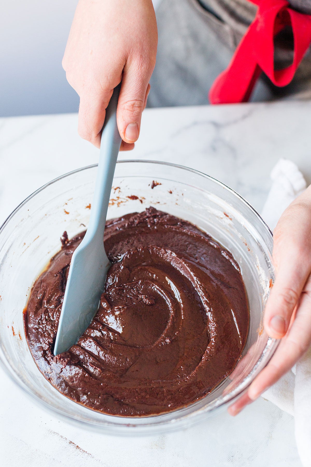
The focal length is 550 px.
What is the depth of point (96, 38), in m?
0.460
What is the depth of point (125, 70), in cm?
46.1
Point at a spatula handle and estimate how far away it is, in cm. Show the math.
Position in the image: (105, 168)
Edges: (96, 237), (120, 83)
Size in pixels = √((120 − 96)² + (237 − 83)²) = 156 px
Physical size ≈ 13.1 cm
Distance = focal length × physical size ÷ size in pixels = 550 × 13.1 ÷ 156 = 46.2 cm
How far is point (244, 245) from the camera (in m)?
0.525
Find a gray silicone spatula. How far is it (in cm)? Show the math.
Position in the image: (91, 245)
Edges: (67, 350), (119, 84)
Size in pixels = √((119 − 67)² + (350 − 84)²) = 271 px
Physical size ≈ 22.7 cm
Distance = focal length × physical size ÷ size in pixels = 550 × 22.7 ÷ 271 = 46.1 cm
